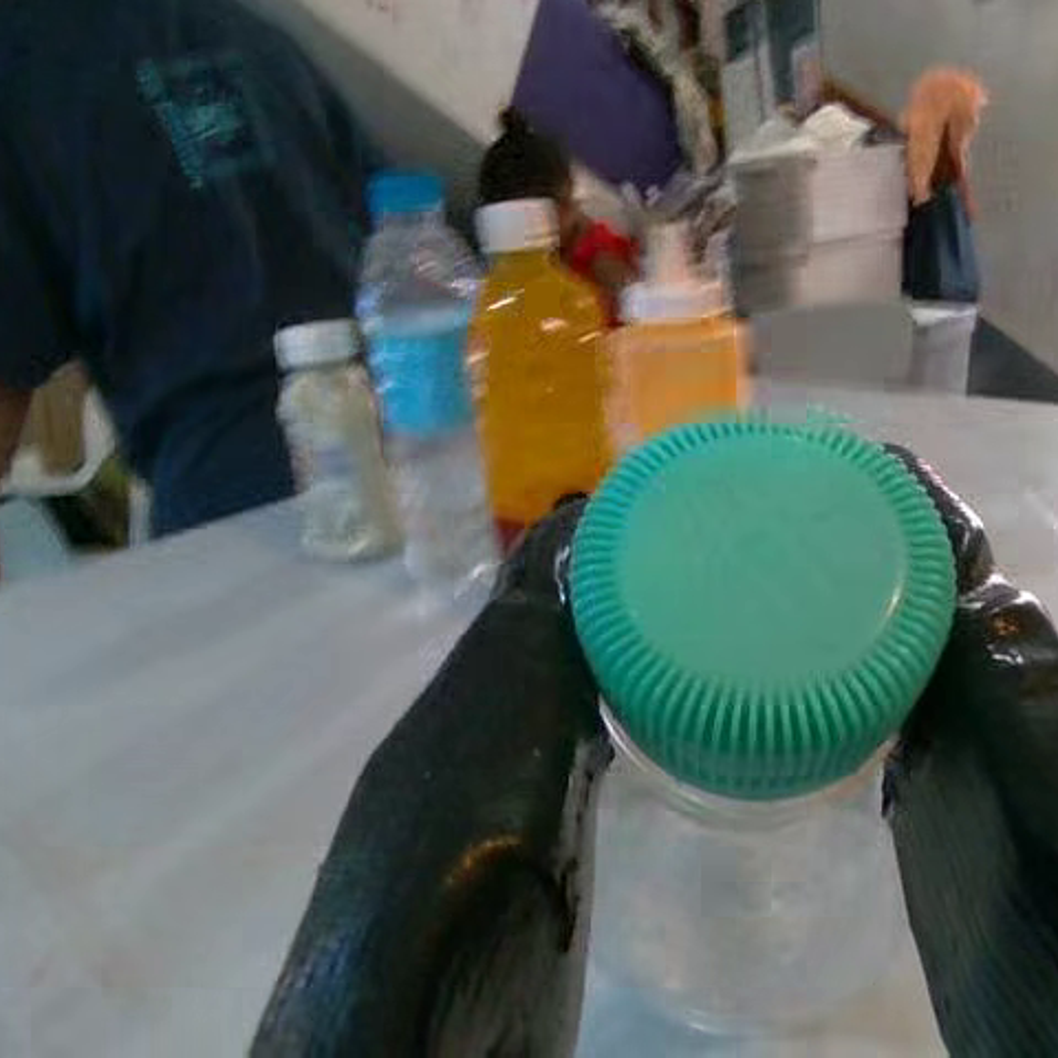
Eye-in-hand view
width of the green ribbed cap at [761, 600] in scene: 3.1 cm
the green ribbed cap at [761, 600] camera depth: 7.1 cm
